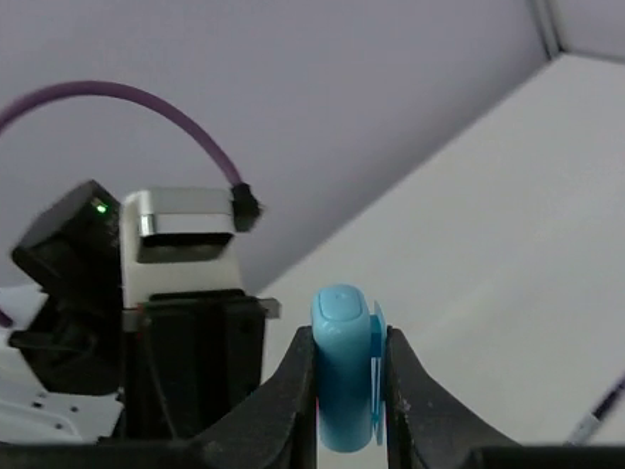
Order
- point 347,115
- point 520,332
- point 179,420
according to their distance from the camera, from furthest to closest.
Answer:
point 347,115 → point 520,332 → point 179,420

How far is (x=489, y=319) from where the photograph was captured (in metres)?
0.556

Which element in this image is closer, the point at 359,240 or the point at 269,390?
the point at 269,390

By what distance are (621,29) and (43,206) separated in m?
0.804

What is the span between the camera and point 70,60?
26.49 inches

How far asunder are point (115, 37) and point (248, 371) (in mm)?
536

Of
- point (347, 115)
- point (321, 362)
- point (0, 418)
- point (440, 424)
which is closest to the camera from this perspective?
point (440, 424)

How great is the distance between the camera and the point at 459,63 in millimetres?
848

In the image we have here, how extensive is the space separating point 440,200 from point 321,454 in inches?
14.48

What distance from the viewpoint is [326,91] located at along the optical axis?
792mm

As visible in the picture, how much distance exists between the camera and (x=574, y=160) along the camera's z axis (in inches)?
25.82

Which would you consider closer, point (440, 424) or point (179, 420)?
point (440, 424)

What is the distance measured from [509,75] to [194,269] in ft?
2.499

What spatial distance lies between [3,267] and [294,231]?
38.8 centimetres

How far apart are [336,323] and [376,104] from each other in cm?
73.3

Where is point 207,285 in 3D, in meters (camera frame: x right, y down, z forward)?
(-0.053, 0.027, 0.290)

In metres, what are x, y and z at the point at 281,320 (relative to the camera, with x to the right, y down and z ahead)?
(-0.040, 0.115, 0.738)

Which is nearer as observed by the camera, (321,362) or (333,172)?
(321,362)

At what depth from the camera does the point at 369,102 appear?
82.1 cm

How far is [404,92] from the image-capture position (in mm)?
835

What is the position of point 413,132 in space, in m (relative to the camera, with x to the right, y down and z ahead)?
(0.158, -0.159, 0.866)

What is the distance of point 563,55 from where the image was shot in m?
0.836

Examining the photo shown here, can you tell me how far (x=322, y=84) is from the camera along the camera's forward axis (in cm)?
78.7
